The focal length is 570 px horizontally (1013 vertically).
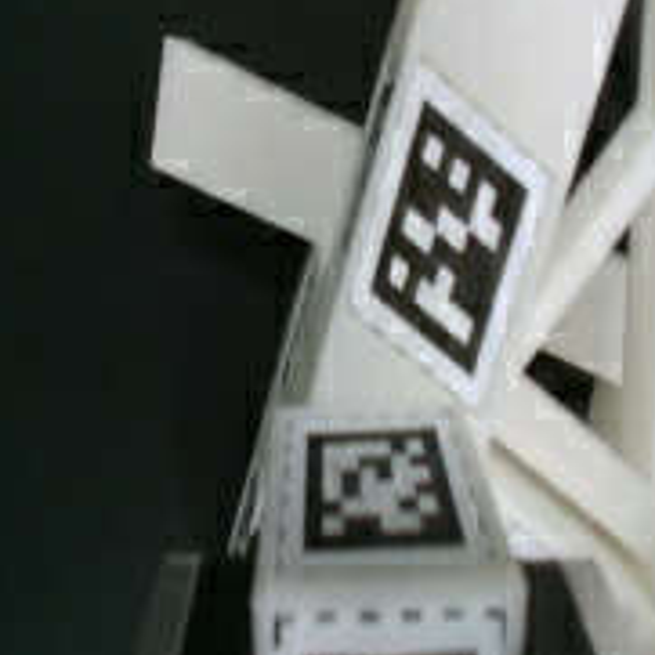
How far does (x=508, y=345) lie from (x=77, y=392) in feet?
0.510

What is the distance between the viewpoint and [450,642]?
0.063 meters

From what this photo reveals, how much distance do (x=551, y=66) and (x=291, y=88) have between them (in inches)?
4.33

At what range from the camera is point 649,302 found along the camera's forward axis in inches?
4.27

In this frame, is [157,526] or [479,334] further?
[157,526]

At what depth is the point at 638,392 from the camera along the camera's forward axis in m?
0.113

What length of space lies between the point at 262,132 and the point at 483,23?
0.080 meters

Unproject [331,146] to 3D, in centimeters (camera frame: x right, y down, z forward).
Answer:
(0.1, -2.8, 15.7)

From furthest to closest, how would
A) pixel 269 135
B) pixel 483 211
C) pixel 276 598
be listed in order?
pixel 269 135 → pixel 483 211 → pixel 276 598

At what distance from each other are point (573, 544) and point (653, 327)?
28mm

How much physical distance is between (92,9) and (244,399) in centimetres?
8.7

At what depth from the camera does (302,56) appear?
186mm

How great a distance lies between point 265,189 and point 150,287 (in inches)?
2.25

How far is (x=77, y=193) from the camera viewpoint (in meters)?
0.190

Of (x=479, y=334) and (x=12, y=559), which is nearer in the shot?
(x=479, y=334)

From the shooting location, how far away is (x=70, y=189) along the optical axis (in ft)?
0.624

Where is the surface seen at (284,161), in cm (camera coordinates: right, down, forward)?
(-1.2, -2.6, 15.8)

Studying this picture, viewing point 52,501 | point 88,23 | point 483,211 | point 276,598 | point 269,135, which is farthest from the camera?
point 52,501

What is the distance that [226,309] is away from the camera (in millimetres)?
196

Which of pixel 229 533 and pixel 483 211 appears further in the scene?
pixel 229 533

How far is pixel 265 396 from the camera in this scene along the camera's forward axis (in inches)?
7.89

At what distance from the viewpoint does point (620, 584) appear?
0.372 feet

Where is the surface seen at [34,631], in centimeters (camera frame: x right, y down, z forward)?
(-10.5, 6.1, 21.0)
